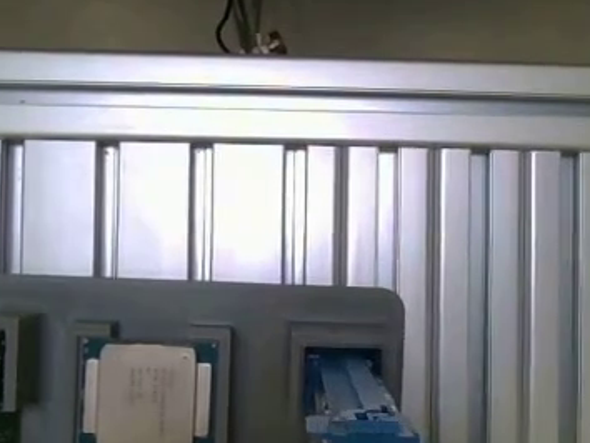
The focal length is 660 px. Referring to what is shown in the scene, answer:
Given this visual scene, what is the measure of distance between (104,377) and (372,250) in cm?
11.9

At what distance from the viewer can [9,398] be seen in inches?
9.55

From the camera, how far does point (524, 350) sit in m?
0.28

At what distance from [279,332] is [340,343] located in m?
0.03

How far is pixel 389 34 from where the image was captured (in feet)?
3.69

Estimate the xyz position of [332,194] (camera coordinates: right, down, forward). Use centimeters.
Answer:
(1.6, -1.2, 28.0)

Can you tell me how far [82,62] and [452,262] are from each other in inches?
6.99

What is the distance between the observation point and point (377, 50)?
112.3cm

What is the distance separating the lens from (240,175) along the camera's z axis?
27.9 cm

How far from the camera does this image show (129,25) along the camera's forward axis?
1116mm

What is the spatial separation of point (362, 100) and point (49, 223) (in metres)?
0.14

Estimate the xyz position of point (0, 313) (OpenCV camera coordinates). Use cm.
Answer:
(-11.6, 3.7, 26.2)

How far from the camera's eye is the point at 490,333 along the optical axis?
0.28 metres

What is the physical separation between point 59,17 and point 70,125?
937 millimetres

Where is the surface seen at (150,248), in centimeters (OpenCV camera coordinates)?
(-6.0, 1.2, 27.6)

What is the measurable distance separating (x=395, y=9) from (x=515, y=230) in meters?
0.93

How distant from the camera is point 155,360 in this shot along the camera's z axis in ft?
0.83

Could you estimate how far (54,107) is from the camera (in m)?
0.28
